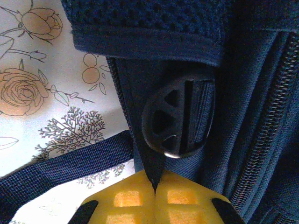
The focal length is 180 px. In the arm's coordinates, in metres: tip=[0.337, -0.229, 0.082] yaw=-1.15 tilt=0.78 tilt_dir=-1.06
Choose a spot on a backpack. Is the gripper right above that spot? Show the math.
Backpack: at (261, 93)
Spot straight below the gripper: (92, 134)
Gap right in the picture ≈ 0.028 m
Gap up in the picture ≈ 0.046 m
Picture right, in the arm's axes = (cos(yaw), sin(yaw)) = (cos(-1.15), sin(-1.15)) = (0.408, -0.913)
Picture up, in the arm's axes = (-sin(yaw), cos(yaw)) = (0.913, 0.408)
Move = gap right × picture right + gap up × picture up = 0.028 × (0.408, -0.913) + 0.046 × (0.913, 0.408) = (0.053, -0.007) m
New position = tip + move = (0.337, -0.229) + (0.053, -0.007) = (0.390, -0.236) m
Distance to move = √(0.053² + (-0.007)²) = 0.053 m
Lined up (within 0.02 m)? 0.053 ≥ 0.02, so no
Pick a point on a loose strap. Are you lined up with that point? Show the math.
Loose strap: at (61, 165)
Spot straight below the gripper: (92, 134)
Gap right in the picture ≈ -0.026 m
Gap up in the picture ≈ -0.012 m
Picture right, in the arm's axes = (cos(yaw), sin(yaw)) = (cos(-1.15), sin(-1.15)) = (0.408, -0.913)
Picture up, in the arm's axes = (-sin(yaw), cos(yaw)) = (0.913, 0.408)
Move = gap right × picture right + gap up × picture up = -0.026 × (0.408, -0.913) + (-0.012) × (0.913, 0.408) = (-0.022, 0.019) m
New position = tip + move = (0.337, -0.229) + (-0.022, 0.019) = (0.315, -0.210) m
Distance to move = √((-0.022)² + 0.019²) = 0.029 m
Lined up (within 0.02 m)? 0.029 ≥ 0.02, so no
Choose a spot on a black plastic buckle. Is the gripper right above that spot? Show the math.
Black plastic buckle: at (179, 117)
Spot straight below the gripper: (92, 134)
Gap right in the picture ≈ -0.001 m
Gap up in the picture ≈ 0.040 m
Picture right, in the arm's axes = (cos(yaw), sin(yaw)) = (cos(-1.15), sin(-1.15)) = (0.408, -0.913)
Picture up, in the arm's axes = (-sin(yaw), cos(yaw)) = (0.913, 0.408)
Move = gap right × picture right + gap up × picture up = -0.001 × (0.408, -0.913) + 0.040 × (0.913, 0.408) = (0.036, 0.017) m
New position = tip + move = (0.337, -0.229) + (0.036, 0.017) = (0.373, -0.212) m
Distance to move = √(0.036² + 0.017²) = 0.040 m
Lined up (within 0.02 m)? 0.040 ≥ 0.02, so no
